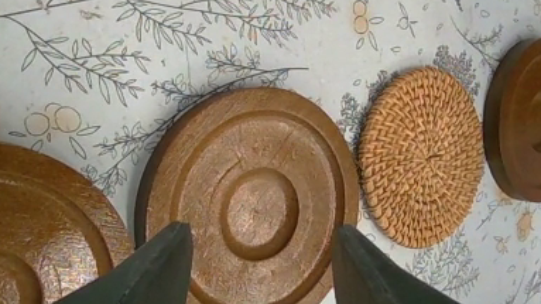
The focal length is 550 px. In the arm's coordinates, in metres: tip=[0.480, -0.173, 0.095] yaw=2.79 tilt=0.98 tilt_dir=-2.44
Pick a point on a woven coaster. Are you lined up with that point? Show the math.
Woven coaster: pixel (421, 139)
Where the gripper would land, going straight down: (151, 204)
Gap right in the image ≈ 0.157 m
Gap up in the image ≈ 0.022 m
Image right, in the arm's axes = (cos(yaw), sin(yaw)) = (cos(2.79), sin(2.79)) = (-0.939, 0.344)
Image up, in the arm's axes = (-sin(yaw), cos(yaw)) = (-0.344, -0.939)
Move = gap right × image right + gap up × image up = 0.157 × (-0.939, 0.344) + 0.022 × (-0.344, -0.939) = (-0.155, 0.033) m
Goal = tip + move = (0.480, -0.173) + (-0.155, 0.033) = (0.325, -0.140) m
Length of the move = √((-0.155)² + 0.033²) = 0.158 m
Lined up (within 0.02 m)? 0.158 ≥ 0.02, so no
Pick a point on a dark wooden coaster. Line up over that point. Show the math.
Dark wooden coaster: pixel (534, 113)
Where the gripper would land, going straight down: (151, 204)
Gap right in the image ≈ 0.271 m
Gap up in the image ≈ 0.038 m
Image right, in the arm's axes = (cos(yaw), sin(yaw)) = (cos(2.79), sin(2.79)) = (-0.939, 0.344)
Image up, in the arm's axes = (-sin(yaw), cos(yaw)) = (-0.344, -0.939)
Move = gap right × image right + gap up × image up = 0.271 × (-0.939, 0.344) + 0.038 × (-0.344, -0.939) = (-0.268, 0.058) m
Goal = tip + move = (0.480, -0.173) + (-0.268, 0.058) = (0.212, -0.115) m
Length of the move = √((-0.268)² + 0.058²) = 0.274 m
Lined up before moving (within 0.02 m)? 0.274 ≥ 0.02, so no
